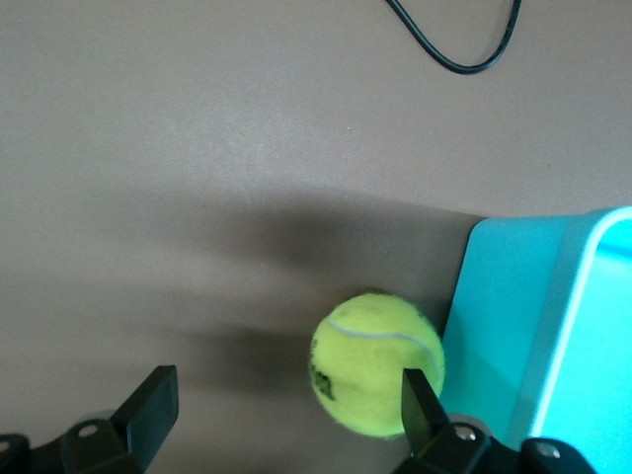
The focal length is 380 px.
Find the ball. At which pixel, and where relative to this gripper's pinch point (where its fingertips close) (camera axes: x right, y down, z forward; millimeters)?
(377, 362), offset (37, -6, 3)

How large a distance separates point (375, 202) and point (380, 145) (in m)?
0.03

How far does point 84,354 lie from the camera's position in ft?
0.70

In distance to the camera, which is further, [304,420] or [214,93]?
[304,420]

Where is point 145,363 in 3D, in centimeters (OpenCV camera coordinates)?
(-9.9, 7.2, 21.8)

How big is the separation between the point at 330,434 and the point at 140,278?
0.14 meters

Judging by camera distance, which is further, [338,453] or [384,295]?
[338,453]

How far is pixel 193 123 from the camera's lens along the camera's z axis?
205mm

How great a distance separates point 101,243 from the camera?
208mm

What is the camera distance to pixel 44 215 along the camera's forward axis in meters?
0.20

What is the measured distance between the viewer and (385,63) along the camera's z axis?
0.687 feet

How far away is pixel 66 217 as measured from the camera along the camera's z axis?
20.5cm

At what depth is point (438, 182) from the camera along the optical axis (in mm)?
219

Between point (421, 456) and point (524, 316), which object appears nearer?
point (421, 456)

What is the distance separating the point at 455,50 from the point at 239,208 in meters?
0.15

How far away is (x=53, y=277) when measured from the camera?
20.8cm

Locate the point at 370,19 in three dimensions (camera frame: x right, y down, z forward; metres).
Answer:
(0.028, -0.119, 0.206)

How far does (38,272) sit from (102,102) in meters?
0.10
